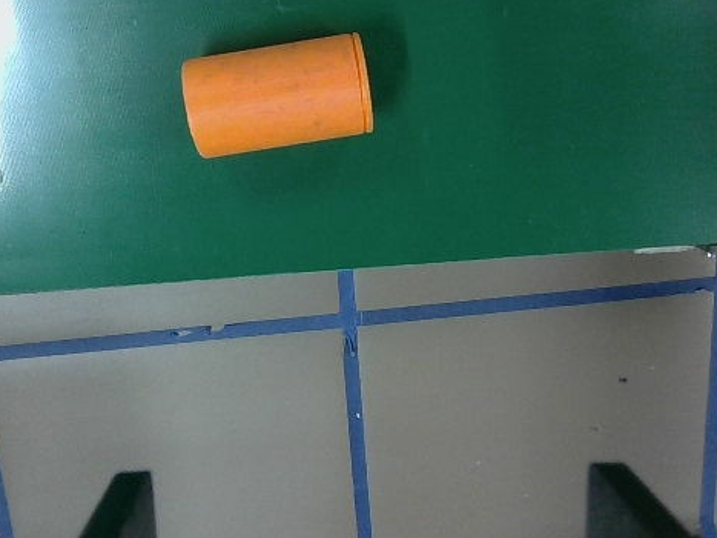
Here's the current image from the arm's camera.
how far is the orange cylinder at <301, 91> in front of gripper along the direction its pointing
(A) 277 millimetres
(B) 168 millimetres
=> B
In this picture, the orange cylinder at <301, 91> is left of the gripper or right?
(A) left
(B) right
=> A
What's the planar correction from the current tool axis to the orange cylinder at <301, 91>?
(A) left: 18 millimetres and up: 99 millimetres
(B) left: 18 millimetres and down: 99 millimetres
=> A
